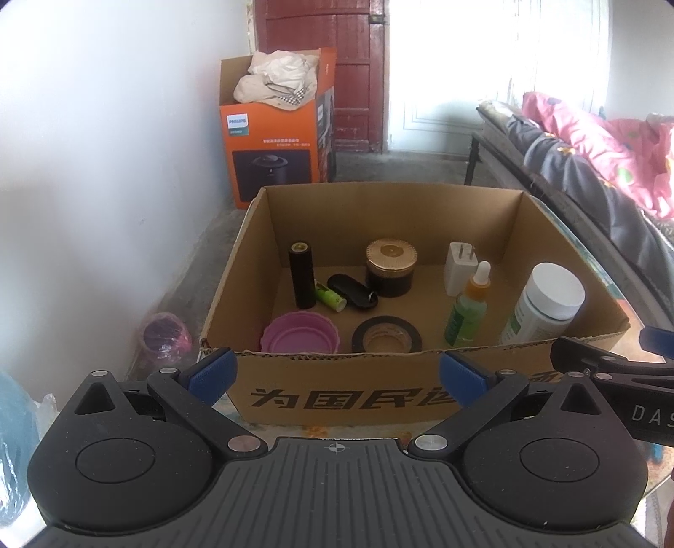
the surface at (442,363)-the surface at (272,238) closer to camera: the surface at (442,363)
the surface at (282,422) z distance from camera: 22.6 cm
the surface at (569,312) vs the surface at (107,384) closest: the surface at (107,384)
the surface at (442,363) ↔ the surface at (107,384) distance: 12.5 cm
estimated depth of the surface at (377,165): 179.1 cm
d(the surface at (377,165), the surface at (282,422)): 177.2 cm
